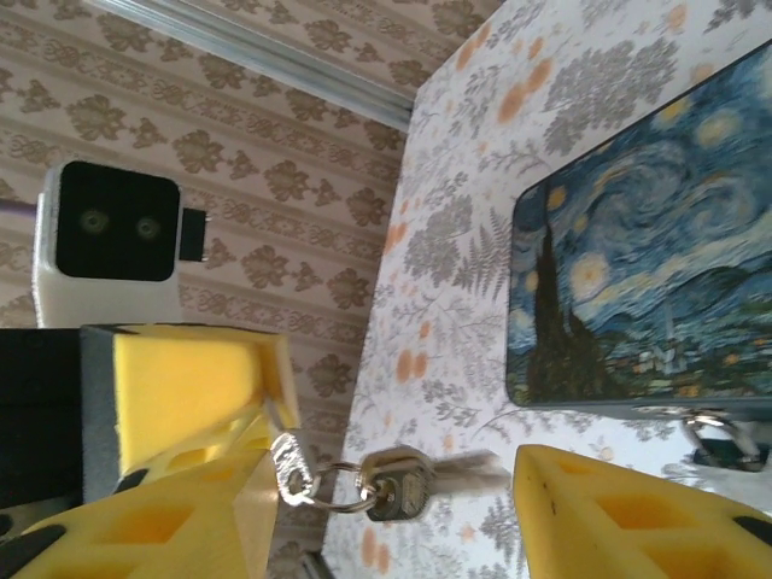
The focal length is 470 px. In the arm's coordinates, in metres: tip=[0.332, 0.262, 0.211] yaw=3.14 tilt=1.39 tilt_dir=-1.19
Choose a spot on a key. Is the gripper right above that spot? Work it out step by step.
Key: pixel (287, 468)
Going straight down, the gripper lands: right of the image
Offset right in the image ≈ -0.019 m
Offset up in the image ≈ 0.004 m
Image right, in the arm's axes = (cos(yaw), sin(yaw)) = (cos(3.14), sin(3.14)) = (-1.000, 0.002)
Image up, in the arm's axes = (-sin(yaw), cos(yaw)) = (-0.002, -1.000)
Move = offset right × image right + offset up × image up = -0.019 × (-1.000, 0.002) + 0.004 × (-0.002, -1.000) = (0.019, -0.004) m
Goal = tip + move = (0.332, 0.262) + (0.019, -0.004) = (0.351, 0.258) m
Length of the move = √(0.019² + (-0.004)²) = 0.019 m
Lined up (within 0.02 m)? 0.019 < 0.02, so yes
